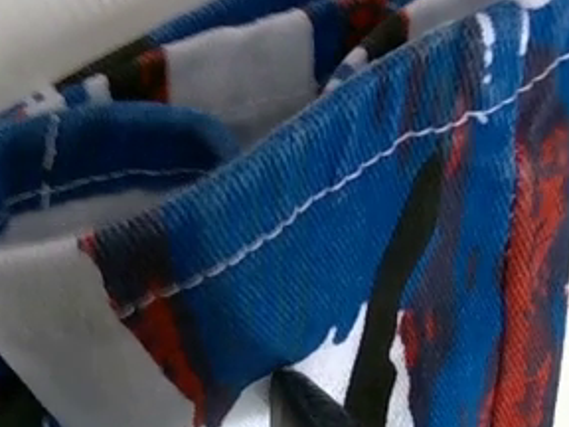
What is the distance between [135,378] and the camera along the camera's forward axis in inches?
4.85

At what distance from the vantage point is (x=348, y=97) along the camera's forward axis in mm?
120

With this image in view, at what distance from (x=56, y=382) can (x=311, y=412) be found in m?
0.041

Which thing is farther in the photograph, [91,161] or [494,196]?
[494,196]

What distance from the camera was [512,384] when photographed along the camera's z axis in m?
0.171

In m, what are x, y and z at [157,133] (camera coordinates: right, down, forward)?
(-0.020, -0.013, 0.123)

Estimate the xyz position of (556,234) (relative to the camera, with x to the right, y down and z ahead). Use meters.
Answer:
(0.052, 0.004, 0.157)

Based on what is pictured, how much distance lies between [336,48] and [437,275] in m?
0.045

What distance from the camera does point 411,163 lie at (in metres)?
0.132

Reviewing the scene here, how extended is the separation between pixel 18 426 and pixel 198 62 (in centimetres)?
6.7

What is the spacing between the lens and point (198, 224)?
11.3cm

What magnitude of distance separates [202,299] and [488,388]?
7.8cm

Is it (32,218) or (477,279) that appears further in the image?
(477,279)

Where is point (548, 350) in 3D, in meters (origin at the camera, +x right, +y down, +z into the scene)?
(0.057, 0.030, 0.173)

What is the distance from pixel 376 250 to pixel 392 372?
0.098 feet

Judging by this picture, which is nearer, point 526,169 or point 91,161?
point 91,161

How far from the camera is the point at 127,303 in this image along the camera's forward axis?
0.116m

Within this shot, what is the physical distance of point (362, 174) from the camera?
12.7cm

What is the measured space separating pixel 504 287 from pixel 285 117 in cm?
5.6

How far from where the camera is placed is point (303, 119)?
0.389 feet

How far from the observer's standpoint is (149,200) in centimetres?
12.5
